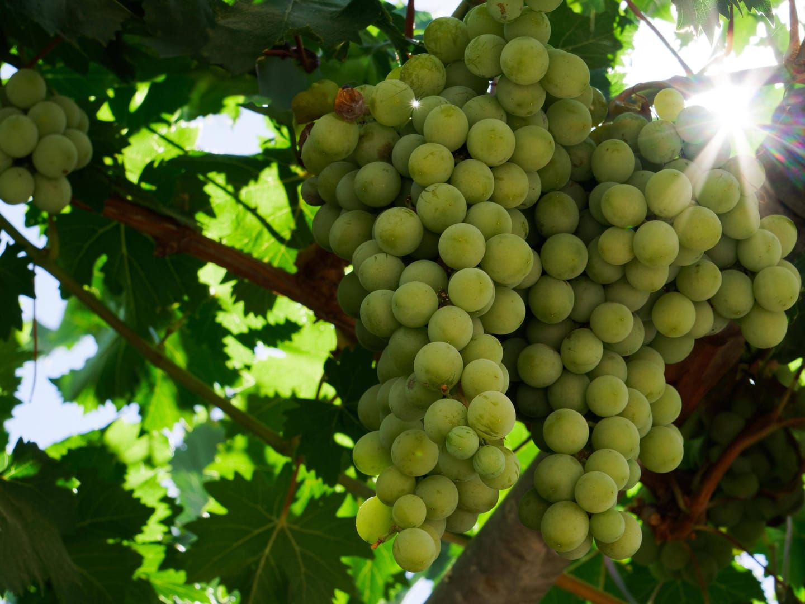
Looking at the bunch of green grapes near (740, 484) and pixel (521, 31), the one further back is the bunch of green grapes near (740, 484).
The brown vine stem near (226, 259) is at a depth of 23 inches.
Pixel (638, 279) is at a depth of 16 inches.
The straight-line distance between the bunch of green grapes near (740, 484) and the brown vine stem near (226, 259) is 11 inches.
